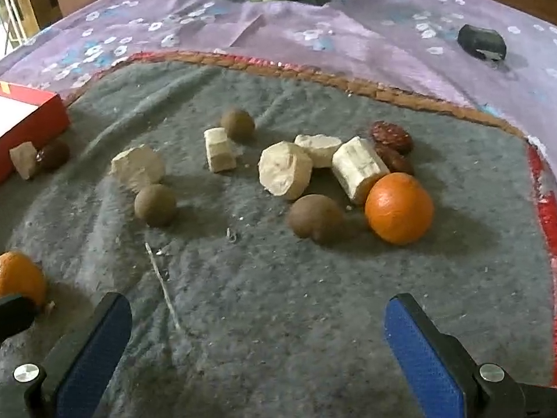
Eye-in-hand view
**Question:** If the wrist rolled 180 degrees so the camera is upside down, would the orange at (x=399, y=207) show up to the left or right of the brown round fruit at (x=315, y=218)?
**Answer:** left

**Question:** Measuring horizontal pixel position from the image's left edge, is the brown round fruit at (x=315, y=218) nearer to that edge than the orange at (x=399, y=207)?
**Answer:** yes

